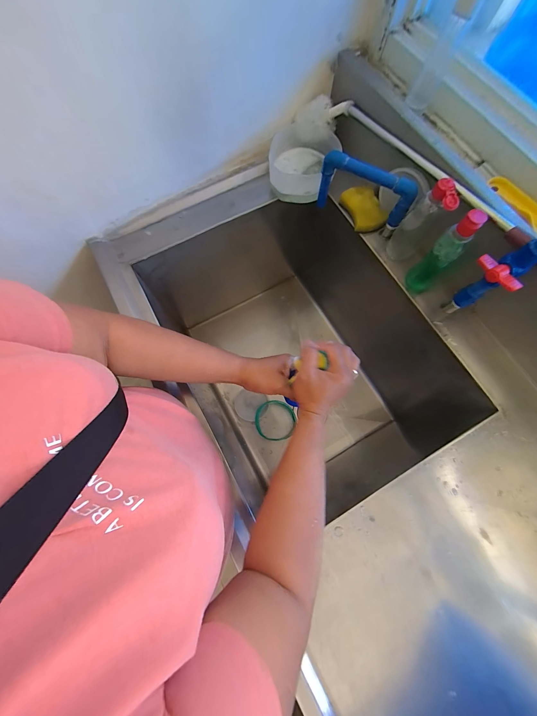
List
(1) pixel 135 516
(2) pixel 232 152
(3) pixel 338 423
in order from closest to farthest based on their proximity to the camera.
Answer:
1. (1) pixel 135 516
2. (2) pixel 232 152
3. (3) pixel 338 423

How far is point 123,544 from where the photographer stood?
16.3 centimetres

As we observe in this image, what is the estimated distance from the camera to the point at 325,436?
2.726 feet

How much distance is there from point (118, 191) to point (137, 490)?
549 mm

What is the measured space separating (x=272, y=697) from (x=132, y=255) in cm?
63.7

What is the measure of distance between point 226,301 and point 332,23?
0.645m

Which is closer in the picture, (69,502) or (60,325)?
(69,502)

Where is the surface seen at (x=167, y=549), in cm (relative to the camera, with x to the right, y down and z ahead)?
(-6.6, 12.4, 16.8)

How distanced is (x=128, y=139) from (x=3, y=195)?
214 millimetres

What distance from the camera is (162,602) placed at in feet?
0.491

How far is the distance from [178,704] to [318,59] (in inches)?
35.00

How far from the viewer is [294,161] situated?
0.583 metres

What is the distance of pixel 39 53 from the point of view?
273 millimetres

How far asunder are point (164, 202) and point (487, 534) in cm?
85.1

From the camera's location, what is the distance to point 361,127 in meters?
0.526

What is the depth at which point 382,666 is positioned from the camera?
14.29 inches

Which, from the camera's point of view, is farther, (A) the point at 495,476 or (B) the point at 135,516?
(A) the point at 495,476

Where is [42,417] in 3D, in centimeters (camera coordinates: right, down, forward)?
(-15.0, 3.9, 17.2)

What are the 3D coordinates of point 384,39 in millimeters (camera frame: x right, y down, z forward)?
(222, -611, 495)

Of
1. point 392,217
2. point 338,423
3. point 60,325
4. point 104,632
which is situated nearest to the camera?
point 104,632

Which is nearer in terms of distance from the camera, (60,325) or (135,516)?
(135,516)

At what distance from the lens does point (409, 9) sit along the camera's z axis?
464 mm

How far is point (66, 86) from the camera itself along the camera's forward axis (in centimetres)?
31.6
